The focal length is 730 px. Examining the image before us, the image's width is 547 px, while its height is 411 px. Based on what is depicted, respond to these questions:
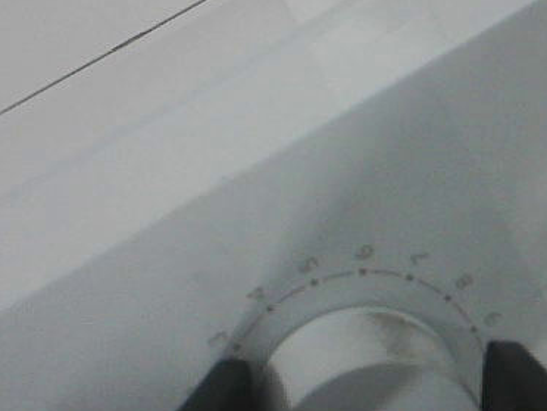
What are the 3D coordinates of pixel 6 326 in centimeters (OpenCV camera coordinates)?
(-4.1, 1.9, 11.9)

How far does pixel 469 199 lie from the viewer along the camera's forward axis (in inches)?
4.69

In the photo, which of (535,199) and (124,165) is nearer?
(535,199)

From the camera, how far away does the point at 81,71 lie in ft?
2.423

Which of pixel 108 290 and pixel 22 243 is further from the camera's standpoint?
pixel 22 243

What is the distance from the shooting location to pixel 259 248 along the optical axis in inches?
4.67

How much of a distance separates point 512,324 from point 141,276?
0.210 feet

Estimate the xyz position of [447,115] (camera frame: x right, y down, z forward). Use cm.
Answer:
(2.8, -1.4, 11.5)

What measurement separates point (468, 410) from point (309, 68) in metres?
0.076

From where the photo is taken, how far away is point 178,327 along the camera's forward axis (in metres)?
0.121

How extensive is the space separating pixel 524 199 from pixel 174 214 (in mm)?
57

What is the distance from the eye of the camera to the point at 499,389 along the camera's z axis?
10.4 centimetres

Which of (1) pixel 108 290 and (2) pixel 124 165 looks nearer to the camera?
(1) pixel 108 290

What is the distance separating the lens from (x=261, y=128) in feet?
0.430

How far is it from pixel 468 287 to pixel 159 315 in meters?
0.052

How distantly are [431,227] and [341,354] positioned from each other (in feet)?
0.087

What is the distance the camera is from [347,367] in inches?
4.22

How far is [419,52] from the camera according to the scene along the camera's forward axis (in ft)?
0.396

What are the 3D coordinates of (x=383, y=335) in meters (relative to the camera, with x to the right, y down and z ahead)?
(0.017, 0.020, 0.112)

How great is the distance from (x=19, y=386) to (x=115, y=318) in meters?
0.018

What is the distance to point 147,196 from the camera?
5.11 inches
